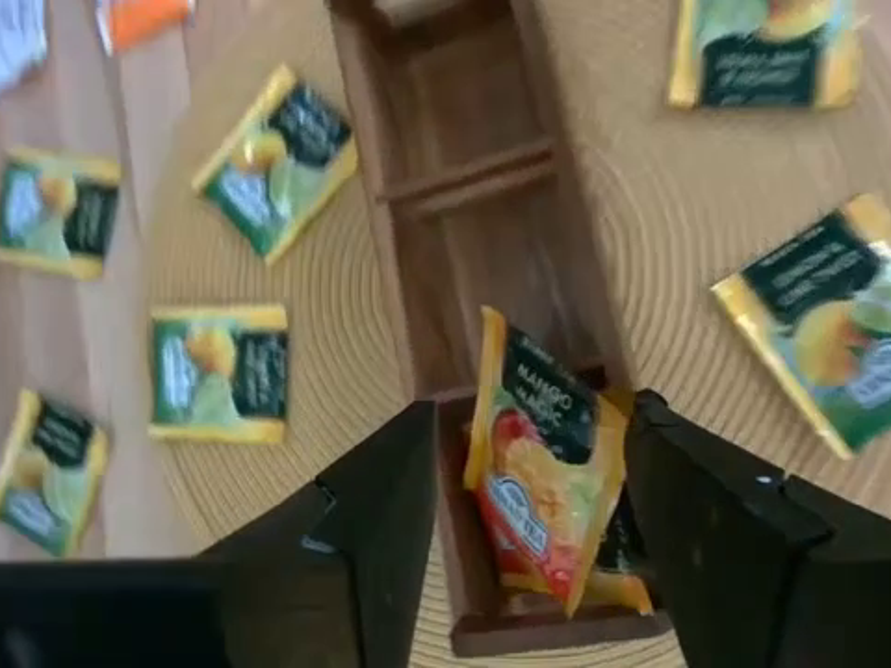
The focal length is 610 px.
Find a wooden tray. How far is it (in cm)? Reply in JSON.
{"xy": [477, 216], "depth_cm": 25.6}
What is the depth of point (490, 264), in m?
0.254
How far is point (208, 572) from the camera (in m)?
0.036
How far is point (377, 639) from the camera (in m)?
0.072
